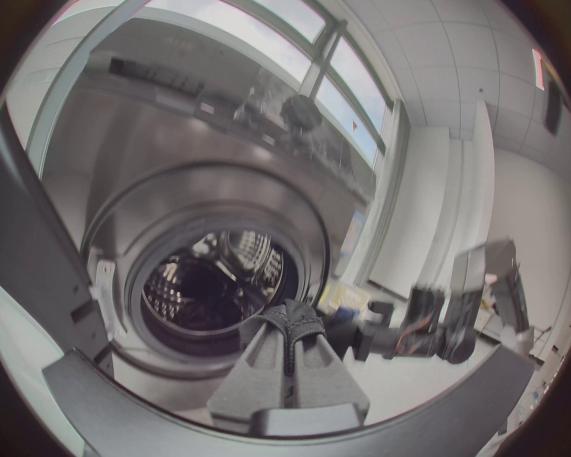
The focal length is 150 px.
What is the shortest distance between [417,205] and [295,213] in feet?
7.891

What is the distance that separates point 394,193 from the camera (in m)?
1.889

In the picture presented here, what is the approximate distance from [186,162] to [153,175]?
38mm

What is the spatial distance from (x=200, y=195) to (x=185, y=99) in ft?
0.354

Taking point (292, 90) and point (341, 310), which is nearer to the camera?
point (292, 90)

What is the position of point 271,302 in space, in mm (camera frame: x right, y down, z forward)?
(-36, 189, 371)

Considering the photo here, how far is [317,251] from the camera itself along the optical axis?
1.028 feet

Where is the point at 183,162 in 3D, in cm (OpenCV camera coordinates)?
(-10.8, -6.9, 13.8)

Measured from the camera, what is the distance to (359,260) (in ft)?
5.788

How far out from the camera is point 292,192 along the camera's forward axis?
0.764 feet

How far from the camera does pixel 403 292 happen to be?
5.633ft

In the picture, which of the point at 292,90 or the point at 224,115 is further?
the point at 292,90

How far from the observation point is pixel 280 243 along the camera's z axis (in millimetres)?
243

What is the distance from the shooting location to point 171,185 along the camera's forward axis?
14.1 centimetres

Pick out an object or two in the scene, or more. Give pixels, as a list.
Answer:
- dark fabric (290, 319)

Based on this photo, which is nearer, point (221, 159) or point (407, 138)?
point (221, 159)

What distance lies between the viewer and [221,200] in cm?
18.2

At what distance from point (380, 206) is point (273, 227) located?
75.23 inches
